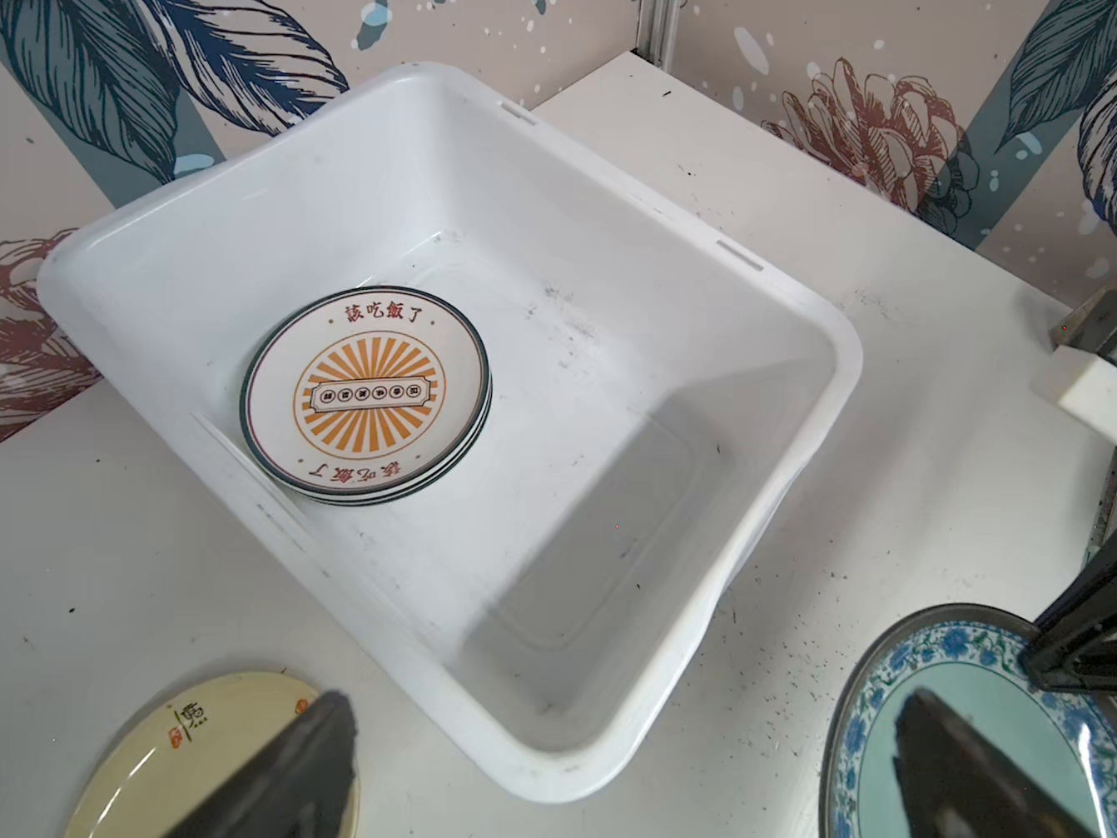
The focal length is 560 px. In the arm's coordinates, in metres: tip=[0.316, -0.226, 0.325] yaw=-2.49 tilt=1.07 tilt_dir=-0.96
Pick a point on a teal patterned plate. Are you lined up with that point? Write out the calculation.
Teal patterned plate: pixel (861, 737)
Going straight down, the gripper lands at: (584, 770)
Gap right in the image ≈ 0.101 m
Gap up in the image ≈ 0.007 m
Image right, in the arm's axes = (cos(yaw), sin(yaw)) = (cos(-2.49), sin(-2.49)) = (-0.795, -0.606)
Image up, in the arm's axes = (-sin(yaw), cos(yaw)) = (0.606, -0.795)
Move = gap right × image right + gap up × image up = 0.101 × (-0.795, -0.606) + 0.007 × (0.606, -0.795) = (-0.076, -0.067) m
Goal = tip + move = (0.316, -0.226) + (-0.076, -0.067) = (0.240, -0.293) m
Distance to move = √((-0.076)² + (-0.067)²) = 0.101 m
Lined up (within 0.02 m)? 0.101 ≥ 0.02, so no
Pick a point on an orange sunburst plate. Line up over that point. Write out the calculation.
Orange sunburst plate: pixel (369, 395)
Going straight down, the gripper lands at: (584, 770)
Gap right in the image ≈ -0.173 m
Gap up in the image ≈ 0.241 m
Image right, in the arm's axes = (cos(yaw), sin(yaw)) = (cos(-2.49), sin(-2.49)) = (-0.795, -0.606)
Image up, in the arm's axes = (-sin(yaw), cos(yaw)) = (0.606, -0.795)
Move = gap right × image right + gap up × image up = -0.173 × (-0.795, -0.606) + 0.241 × (0.606, -0.795) = (0.284, -0.087) m
Goal = tip + move = (0.316, -0.226) + (0.284, -0.087) = (0.600, -0.313) m
Distance to move = √(0.284² + (-0.087)²) = 0.297 m
Lined up before the move (within 0.02 m)? 0.297 ≥ 0.02, so no
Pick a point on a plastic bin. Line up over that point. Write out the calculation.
Plastic bin: pixel (823, 314)
Going straight down, the gripper lands at: (584, 770)
Gap right in the image ≈ 0.149 m
Gap up in the image ≈ 0.237 m
Image right, in the arm's axes = (cos(yaw), sin(yaw)) = (cos(-2.49), sin(-2.49)) = (-0.795, -0.606)
Image up, in the arm's axes = (-sin(yaw), cos(yaw)) = (0.606, -0.795)
Move = gap right × image right + gap up × image up = 0.149 × (-0.795, -0.606) + 0.237 × (0.606, -0.795) = (0.025, -0.279) m
Goal = tip + move = (0.316, -0.226) + (0.025, -0.279) = (0.341, -0.505) m
Distance to move = √(0.025² + (-0.279)²) = 0.280 m
Lined up before the move (within 0.02 m)? 0.280 ≥ 0.02, so no
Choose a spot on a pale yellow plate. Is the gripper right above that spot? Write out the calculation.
Pale yellow plate: pixel (172, 755)
Going straight down, the gripper lands at: (584, 770)
Gap right in the image ≈ -0.241 m
Gap up in the image ≈ 0.014 m
Image right, in the arm's axes = (cos(yaw), sin(yaw)) = (cos(-2.49), sin(-2.49)) = (-0.795, -0.606)
Image up, in the arm's axes = (-sin(yaw), cos(yaw)) = (0.606, -0.795)
Move = gap right × image right + gap up × image up = -0.241 × (-0.795, -0.606) + 0.014 × (0.606, -0.795) = (0.200, 0.135) m
Goal = tip + move = (0.316, -0.226) + (0.200, 0.135) = (0.516, -0.091) m
Distance to move = √(0.200² + 0.135²) = 0.241 m
Lined up (within 0.02 m)? 0.241 ≥ 0.02, so no
